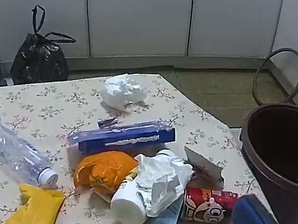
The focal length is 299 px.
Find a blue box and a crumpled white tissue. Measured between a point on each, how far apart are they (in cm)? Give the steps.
Blue box: at (121, 137), depth ≈ 48.1 cm
Crumpled white tissue: at (125, 91), depth ≈ 60.2 cm
Gap across the image ≈ 8.6 cm
Depth gap = 60.2 − 48.1 = 12.1 cm
Distance = √(gap across the image² + depth gap²) = √(8.6² + 12.1²) = 14.8 cm
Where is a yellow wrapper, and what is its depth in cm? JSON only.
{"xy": [30, 212], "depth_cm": 40.2}
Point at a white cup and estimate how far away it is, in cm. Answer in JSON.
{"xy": [129, 206], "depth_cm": 37.9}
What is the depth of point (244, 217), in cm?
10.1
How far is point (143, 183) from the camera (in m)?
0.40
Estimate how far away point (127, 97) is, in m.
0.61
